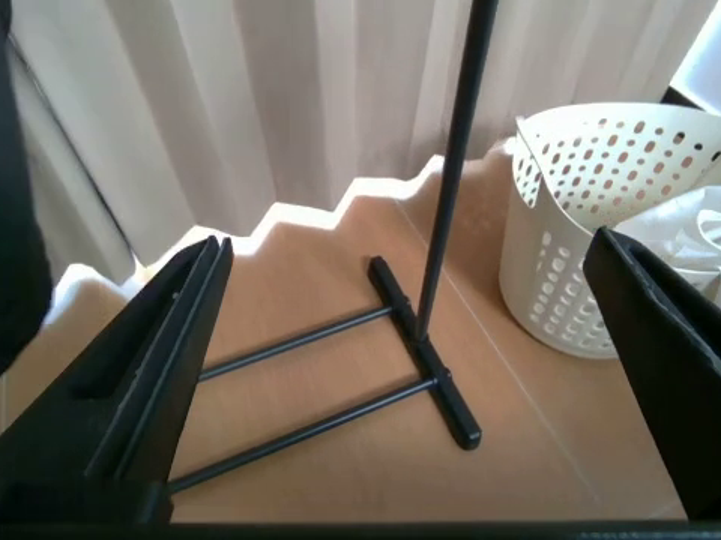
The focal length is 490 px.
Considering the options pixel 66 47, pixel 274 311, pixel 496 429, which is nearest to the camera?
pixel 66 47

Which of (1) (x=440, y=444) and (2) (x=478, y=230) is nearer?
(1) (x=440, y=444)

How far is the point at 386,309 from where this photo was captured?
37.98 inches

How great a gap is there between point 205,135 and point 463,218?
60.3 centimetres

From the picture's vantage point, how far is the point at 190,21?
73.8cm

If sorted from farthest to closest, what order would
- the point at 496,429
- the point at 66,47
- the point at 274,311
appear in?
1. the point at 274,311
2. the point at 496,429
3. the point at 66,47

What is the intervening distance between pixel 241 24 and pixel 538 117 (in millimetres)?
524

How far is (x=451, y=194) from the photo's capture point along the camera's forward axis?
60.9 centimetres

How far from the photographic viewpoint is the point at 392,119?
1.06 metres

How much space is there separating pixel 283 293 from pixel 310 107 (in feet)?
1.23

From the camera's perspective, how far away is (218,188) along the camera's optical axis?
0.98 m

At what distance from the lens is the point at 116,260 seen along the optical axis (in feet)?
3.18

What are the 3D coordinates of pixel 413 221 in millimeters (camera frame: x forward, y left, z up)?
(1162, -126, 115)

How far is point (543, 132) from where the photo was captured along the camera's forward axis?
872 millimetres

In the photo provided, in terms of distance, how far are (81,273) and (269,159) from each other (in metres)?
0.46

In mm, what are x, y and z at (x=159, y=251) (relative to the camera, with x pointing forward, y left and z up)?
(1020, 414, 39)

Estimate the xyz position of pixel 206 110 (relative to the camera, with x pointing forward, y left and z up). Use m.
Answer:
(0.840, 0.262, 0.273)

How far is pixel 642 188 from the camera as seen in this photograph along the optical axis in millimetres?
970

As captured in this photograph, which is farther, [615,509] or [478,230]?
[478,230]

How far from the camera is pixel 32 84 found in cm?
68.4

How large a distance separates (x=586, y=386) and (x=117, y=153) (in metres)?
0.92

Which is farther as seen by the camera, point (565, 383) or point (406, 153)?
point (406, 153)

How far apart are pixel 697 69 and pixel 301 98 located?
1106mm
